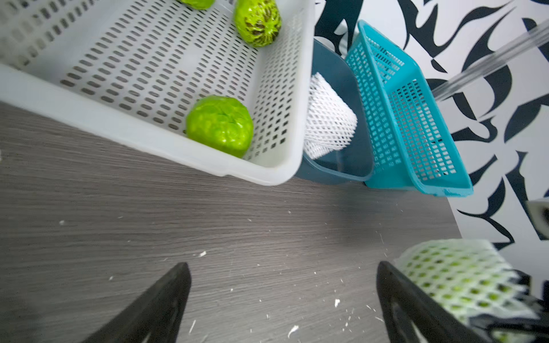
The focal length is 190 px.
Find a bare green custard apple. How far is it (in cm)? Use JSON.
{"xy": [258, 20], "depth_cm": 28.8}
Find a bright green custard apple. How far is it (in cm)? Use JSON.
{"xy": [220, 123], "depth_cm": 18.6}
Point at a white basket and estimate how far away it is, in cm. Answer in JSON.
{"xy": [121, 63], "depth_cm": 21.9}
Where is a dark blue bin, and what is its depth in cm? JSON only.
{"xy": [347, 165], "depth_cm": 34.6}
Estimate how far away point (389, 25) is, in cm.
49.1
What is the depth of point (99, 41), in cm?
21.5
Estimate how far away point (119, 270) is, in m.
0.16
